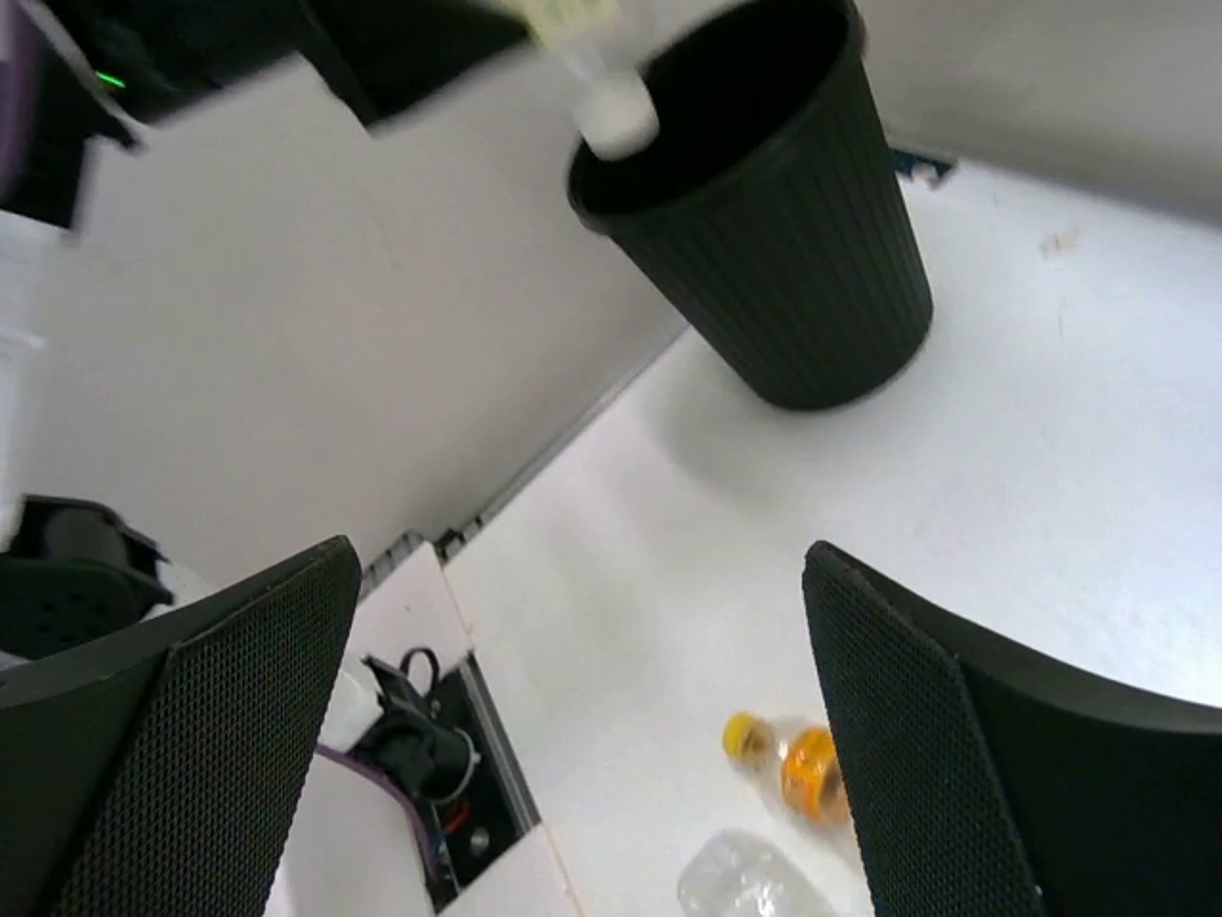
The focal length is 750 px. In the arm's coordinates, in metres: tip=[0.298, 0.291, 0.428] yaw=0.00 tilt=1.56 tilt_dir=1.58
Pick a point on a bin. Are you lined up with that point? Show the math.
Bin: pixel (774, 220)
Spot straight below the gripper: (1011, 880)
Error right in the image ≈ 0.005 m (measured parallel to the ground, though from here the point appears left of the landing spot)
Error up in the image ≈ 0.355 m
Image right, in the arm's axes = (cos(yaw), sin(yaw)) = (cos(0.00), sin(0.00)) = (1.000, 0.000)
Image up, in the arm's axes = (-sin(yaw), cos(yaw)) = (0.000, 1.000)
Move = error right × image right + error up × image up = 0.005 × (1.000, 0.000) + 0.355 × (0.000, 1.000) = (0.005, 0.355) m
Target = tip + move = (0.298, 0.291) + (0.005, 0.355) = (0.303, 0.646) m
Length of the move = √(0.005² + 0.355²) = 0.355 m
Lined up (within 0.02 m)? 0.355 ≥ 0.02, so no
